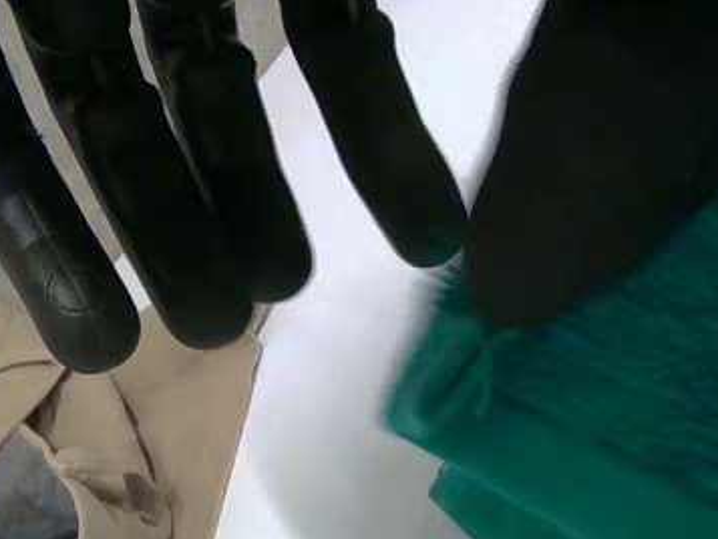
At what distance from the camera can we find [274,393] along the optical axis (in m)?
0.26

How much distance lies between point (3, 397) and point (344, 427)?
191 mm

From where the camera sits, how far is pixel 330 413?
234mm

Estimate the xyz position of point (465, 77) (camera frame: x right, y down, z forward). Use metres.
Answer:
(0.040, -0.072, 0.312)

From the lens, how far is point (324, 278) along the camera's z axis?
0.29 meters

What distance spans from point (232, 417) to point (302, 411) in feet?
0.12

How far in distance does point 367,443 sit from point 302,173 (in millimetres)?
190

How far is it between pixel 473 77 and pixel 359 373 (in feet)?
0.43

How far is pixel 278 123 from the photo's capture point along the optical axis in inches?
18.39

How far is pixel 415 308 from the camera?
23.8 centimetres

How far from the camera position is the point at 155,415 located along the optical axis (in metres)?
0.30

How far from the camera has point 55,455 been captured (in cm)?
22.5

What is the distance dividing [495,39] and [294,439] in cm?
17.3

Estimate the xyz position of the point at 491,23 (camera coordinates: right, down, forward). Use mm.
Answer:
(51, -96, 325)

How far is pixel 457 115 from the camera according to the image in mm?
297

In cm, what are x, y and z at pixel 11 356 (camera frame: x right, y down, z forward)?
(-16.6, 4.1, 36.3)

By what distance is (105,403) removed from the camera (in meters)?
0.32
